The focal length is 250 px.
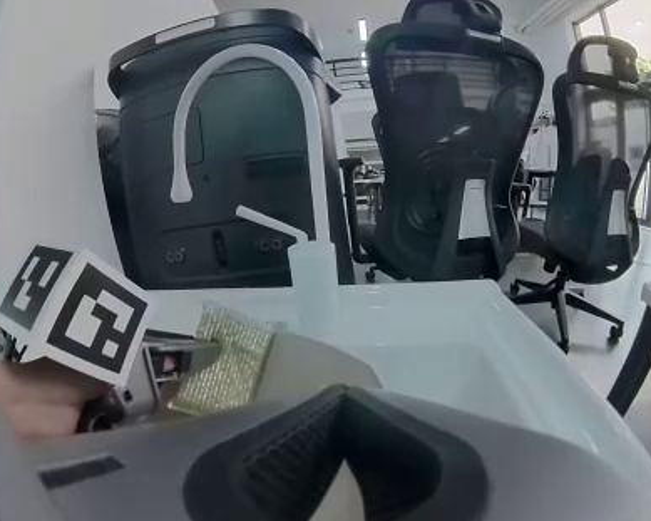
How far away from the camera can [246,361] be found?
27.5 cm

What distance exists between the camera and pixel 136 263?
22.04 inches

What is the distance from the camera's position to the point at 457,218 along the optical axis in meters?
0.591

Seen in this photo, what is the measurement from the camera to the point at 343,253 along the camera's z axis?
2.005ft

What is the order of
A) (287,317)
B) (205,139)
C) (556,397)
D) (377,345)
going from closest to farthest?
(556,397) → (377,345) → (287,317) → (205,139)

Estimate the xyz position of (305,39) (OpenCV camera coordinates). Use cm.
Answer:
(-5.2, -45.8, 43.1)

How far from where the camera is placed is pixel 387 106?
53.3 centimetres

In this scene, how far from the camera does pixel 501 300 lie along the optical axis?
29.6 centimetres

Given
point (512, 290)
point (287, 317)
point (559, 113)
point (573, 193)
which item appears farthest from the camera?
point (512, 290)

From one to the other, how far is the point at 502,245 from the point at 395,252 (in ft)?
1.083

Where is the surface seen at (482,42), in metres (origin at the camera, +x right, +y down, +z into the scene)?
(0.352, -0.516, 0.416)

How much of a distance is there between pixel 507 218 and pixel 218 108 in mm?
812

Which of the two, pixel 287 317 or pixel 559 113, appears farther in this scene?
pixel 559 113

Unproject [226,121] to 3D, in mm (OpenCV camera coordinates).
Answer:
(-205, -282, 471)

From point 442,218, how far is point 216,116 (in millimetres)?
589

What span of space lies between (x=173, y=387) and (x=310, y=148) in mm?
271

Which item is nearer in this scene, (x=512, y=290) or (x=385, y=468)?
(x=385, y=468)

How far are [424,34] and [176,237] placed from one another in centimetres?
71.7

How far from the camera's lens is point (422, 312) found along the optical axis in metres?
0.319

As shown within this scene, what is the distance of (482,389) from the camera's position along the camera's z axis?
20.2cm

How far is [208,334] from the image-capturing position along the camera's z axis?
0.267 metres

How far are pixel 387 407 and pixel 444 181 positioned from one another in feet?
2.111
